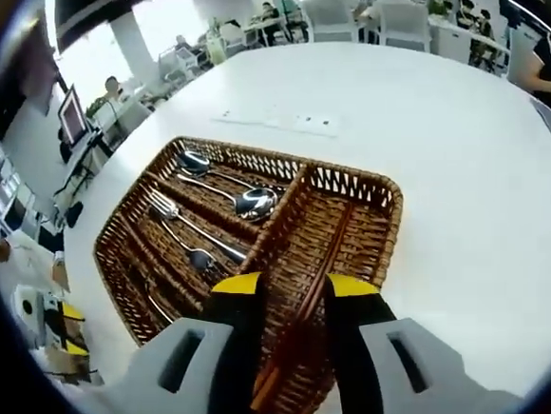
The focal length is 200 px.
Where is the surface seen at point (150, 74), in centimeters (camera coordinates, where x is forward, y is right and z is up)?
(248.2, -230.2, 224.6)

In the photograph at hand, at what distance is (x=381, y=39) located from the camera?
109.8 cm

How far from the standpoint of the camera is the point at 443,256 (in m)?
0.137

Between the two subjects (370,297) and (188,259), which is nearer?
(370,297)

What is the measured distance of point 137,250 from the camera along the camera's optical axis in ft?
0.794

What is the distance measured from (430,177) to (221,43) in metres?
4.008

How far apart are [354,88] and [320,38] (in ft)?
5.810

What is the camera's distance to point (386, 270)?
11.0 cm

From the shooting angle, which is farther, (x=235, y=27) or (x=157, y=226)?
(x=235, y=27)

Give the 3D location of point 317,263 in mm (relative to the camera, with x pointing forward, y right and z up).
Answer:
(173, 37, -51)

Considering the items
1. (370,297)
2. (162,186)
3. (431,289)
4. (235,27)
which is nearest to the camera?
(370,297)

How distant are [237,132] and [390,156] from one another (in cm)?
25.2

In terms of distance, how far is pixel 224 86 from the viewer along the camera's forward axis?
1.738 ft

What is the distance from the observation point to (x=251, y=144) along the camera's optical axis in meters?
0.303

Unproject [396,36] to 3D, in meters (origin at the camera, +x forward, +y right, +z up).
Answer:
(0.989, 0.994, 1.414)

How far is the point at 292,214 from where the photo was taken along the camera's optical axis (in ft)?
0.614

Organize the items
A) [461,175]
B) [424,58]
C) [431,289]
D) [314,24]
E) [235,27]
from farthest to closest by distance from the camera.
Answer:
[235,27] → [314,24] → [424,58] → [461,175] → [431,289]

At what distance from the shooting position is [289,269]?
17.5 cm

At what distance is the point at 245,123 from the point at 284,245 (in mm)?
255

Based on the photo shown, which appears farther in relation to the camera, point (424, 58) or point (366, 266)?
point (424, 58)

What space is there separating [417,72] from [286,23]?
3941 mm

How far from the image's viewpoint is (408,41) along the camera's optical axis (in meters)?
0.954

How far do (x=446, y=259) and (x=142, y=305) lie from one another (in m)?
0.342
